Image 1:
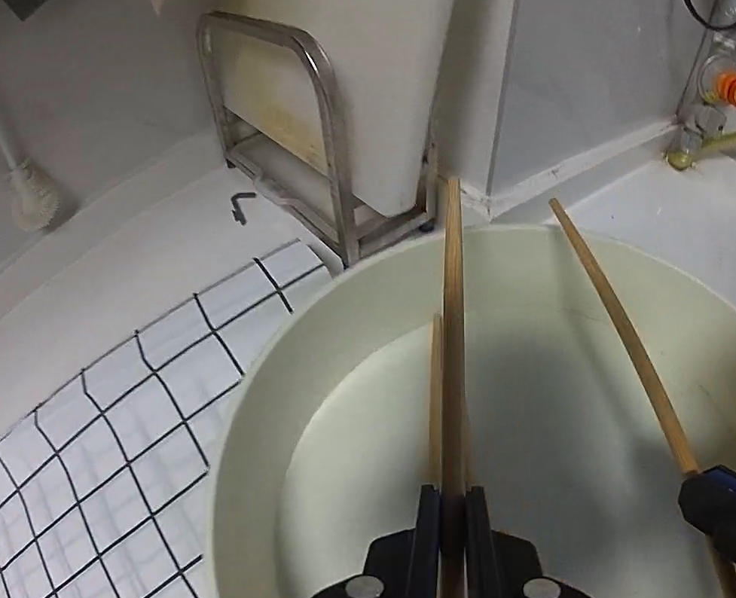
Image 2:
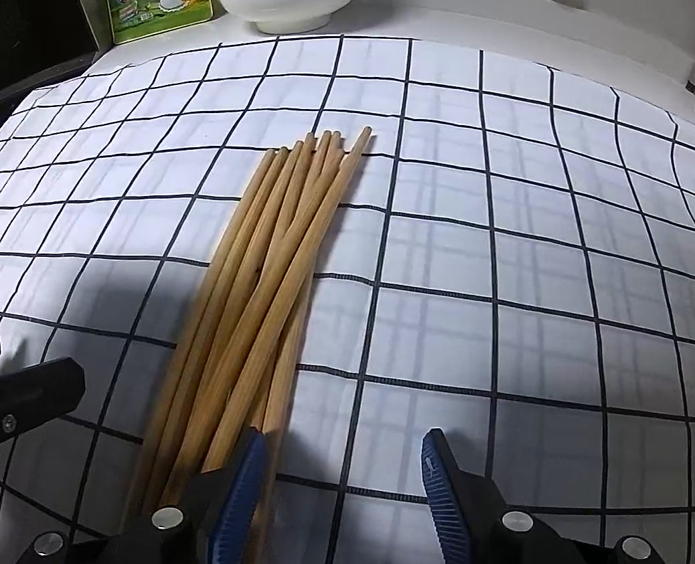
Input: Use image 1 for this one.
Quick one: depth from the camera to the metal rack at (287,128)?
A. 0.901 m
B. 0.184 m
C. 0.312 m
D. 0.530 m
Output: C.
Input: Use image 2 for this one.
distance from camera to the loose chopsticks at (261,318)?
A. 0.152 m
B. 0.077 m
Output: A.
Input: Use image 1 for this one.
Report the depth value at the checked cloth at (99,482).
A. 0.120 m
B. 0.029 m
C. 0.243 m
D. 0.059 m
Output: C.
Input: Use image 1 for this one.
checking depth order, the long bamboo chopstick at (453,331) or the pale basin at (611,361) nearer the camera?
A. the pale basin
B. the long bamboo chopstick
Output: B.
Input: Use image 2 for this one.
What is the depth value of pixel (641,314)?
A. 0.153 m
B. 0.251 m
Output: A.
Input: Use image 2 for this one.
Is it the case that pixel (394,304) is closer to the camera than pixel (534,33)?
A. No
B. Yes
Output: B.
